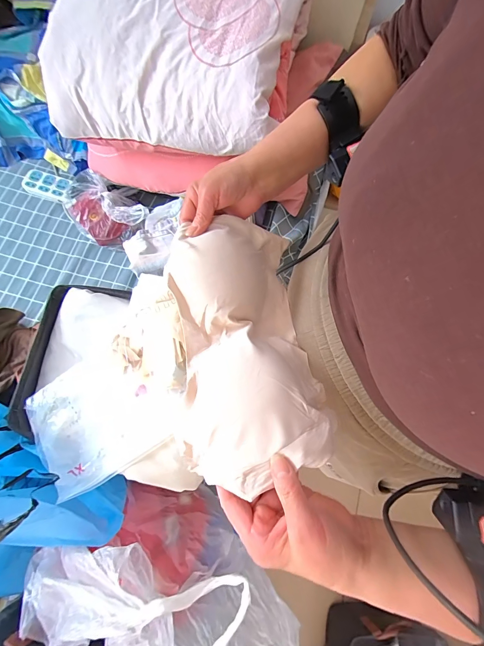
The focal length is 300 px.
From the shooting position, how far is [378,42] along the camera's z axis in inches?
12.01

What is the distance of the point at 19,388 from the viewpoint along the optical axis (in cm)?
54.2

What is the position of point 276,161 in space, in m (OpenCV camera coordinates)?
(0.038, -0.182, 0.340)

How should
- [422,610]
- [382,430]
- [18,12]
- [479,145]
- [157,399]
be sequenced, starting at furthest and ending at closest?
[18,12] > [157,399] > [382,430] > [422,610] > [479,145]

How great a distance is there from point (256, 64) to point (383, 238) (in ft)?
1.64

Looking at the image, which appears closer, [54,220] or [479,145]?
[479,145]

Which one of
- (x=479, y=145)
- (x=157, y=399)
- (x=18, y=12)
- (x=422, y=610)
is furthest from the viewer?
(x=18, y=12)

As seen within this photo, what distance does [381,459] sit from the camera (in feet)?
1.05

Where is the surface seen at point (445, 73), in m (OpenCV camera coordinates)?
(0.108, -0.132, 0.160)

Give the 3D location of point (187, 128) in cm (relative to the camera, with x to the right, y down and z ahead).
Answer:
(-10.3, -37.1, 57.6)

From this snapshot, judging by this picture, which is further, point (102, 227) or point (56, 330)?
point (102, 227)

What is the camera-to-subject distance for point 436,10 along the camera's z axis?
227mm

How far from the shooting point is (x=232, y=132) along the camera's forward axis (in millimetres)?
561

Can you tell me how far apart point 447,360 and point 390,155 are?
127 mm

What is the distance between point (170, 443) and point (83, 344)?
0.880 feet

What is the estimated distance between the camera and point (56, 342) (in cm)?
58.3

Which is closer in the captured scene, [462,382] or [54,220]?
[462,382]

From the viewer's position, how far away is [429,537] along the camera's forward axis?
0.24 m

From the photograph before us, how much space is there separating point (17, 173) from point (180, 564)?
1066mm

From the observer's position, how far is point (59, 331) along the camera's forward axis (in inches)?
22.98

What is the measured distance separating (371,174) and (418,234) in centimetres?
5.7

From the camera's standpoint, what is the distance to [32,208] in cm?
85.5

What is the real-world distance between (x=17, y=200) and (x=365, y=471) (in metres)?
1.06
